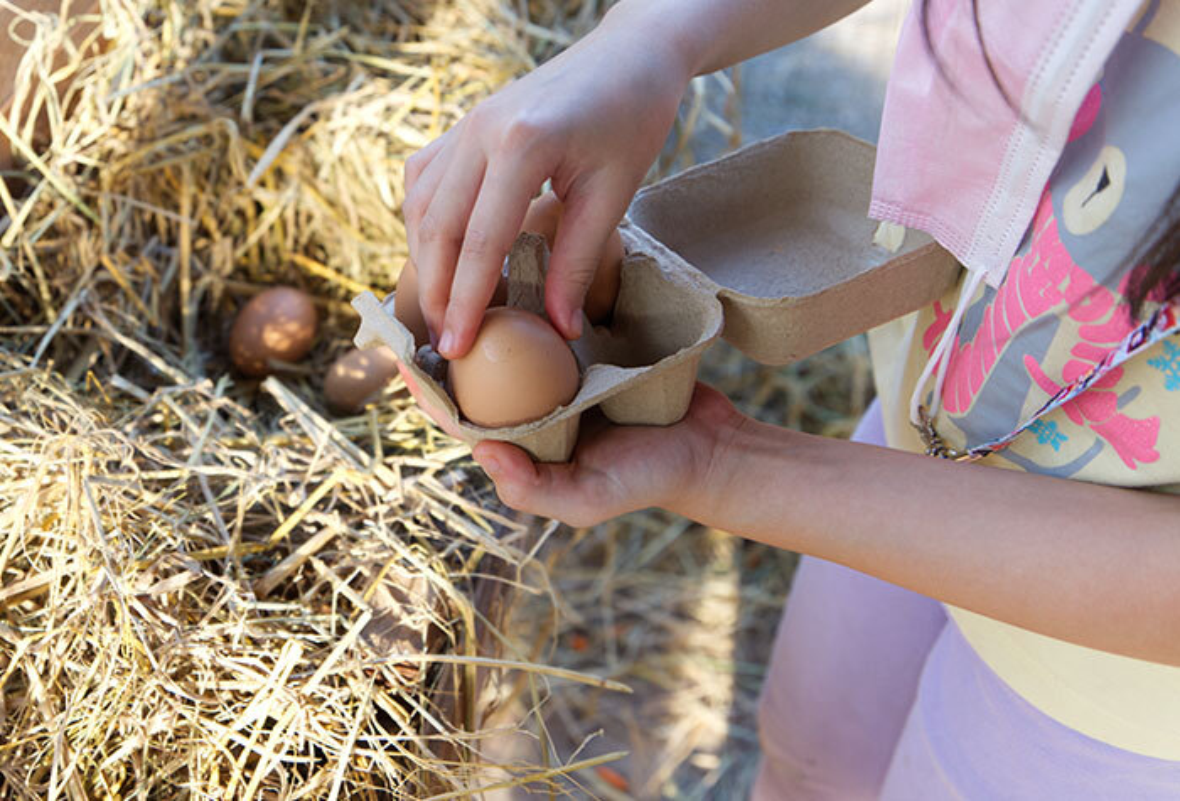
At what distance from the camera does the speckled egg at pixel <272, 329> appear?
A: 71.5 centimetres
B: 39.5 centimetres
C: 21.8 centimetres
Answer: A
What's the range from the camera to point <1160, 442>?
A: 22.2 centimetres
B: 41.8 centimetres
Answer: B
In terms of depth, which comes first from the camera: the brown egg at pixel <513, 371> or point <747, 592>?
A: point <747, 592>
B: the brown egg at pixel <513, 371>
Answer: B
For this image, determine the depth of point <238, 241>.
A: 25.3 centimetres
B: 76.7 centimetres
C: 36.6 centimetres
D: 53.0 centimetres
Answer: B
